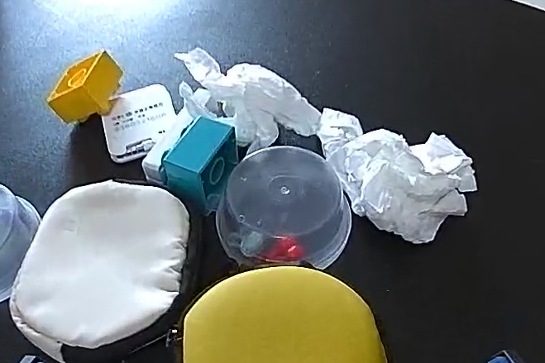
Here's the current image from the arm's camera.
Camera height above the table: 19.2 cm
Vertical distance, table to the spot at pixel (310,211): 2.3 cm
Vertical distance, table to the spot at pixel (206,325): 2.7 cm
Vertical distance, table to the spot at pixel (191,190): 1.7 cm
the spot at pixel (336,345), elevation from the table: 2.9 cm
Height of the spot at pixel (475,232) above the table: 0.0 cm
